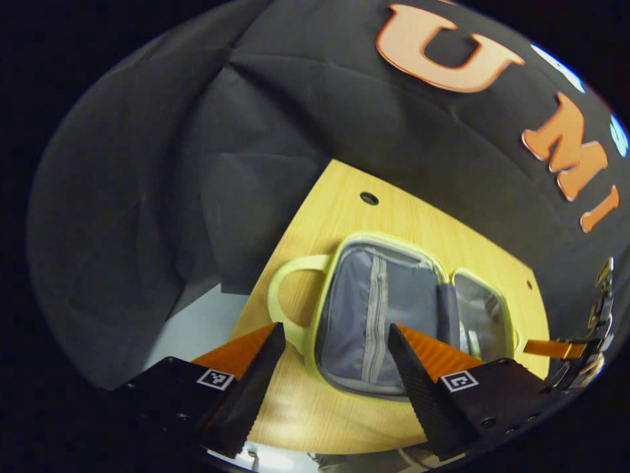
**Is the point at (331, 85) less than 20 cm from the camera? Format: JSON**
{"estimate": false}

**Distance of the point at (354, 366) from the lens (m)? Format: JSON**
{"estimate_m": 0.222}

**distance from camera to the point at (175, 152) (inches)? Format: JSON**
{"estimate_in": 17.6}

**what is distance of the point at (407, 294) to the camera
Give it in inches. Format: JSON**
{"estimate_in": 12.9}

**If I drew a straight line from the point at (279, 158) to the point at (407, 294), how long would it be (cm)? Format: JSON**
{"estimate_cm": 57.7}

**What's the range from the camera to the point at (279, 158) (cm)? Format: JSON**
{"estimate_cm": 63.4}

